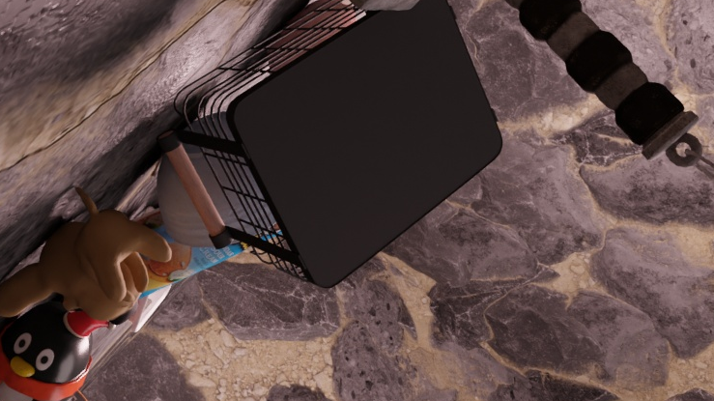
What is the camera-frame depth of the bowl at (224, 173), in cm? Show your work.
Edge pixels: (201, 110), (268, 252)
Actual span across the line of sight ≈ 14.6 cm
Span in pixels = √((268 - 201)² + (252 - 110)²) = 157 px
Focal length ≈ 890 px
Distance = focal length · actual span / span in pixels = 890 · 14.6 / 157 = 82.8 cm
